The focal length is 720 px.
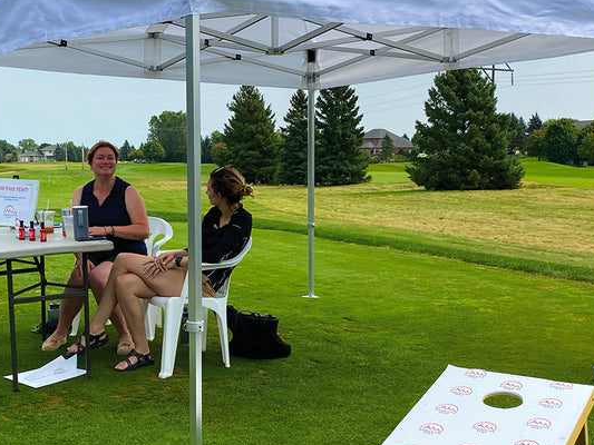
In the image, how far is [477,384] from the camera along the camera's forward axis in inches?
139

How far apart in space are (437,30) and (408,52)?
0.27 metres

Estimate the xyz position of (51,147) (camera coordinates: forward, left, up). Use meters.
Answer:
(49.74, 17.39, 5.34)

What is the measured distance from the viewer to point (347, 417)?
3.62 meters

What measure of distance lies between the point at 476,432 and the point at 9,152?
4646 centimetres

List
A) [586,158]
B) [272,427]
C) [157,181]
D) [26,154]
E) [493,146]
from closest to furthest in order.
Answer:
1. [272,427]
2. [157,181]
3. [493,146]
4. [26,154]
5. [586,158]

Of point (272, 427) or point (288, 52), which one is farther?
point (288, 52)

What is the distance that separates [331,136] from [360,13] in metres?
38.6

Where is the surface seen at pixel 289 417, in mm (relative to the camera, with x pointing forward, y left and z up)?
(3601, 45, -951)

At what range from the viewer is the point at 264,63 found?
601cm

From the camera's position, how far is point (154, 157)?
1588 inches

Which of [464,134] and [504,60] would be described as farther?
[464,134]

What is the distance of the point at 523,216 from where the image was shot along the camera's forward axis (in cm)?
2717

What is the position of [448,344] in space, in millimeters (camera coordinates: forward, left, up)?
(5150, -1022, -829)

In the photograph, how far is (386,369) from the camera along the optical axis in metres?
4.47

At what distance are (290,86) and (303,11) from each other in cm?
364

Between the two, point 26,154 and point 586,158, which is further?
point 586,158

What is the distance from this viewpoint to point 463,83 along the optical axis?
3886cm

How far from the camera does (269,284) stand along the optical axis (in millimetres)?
7314

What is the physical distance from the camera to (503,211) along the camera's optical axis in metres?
29.1

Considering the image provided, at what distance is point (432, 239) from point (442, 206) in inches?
772

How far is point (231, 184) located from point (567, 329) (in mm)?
2935

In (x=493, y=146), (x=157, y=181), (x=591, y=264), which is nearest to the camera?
(x=591, y=264)
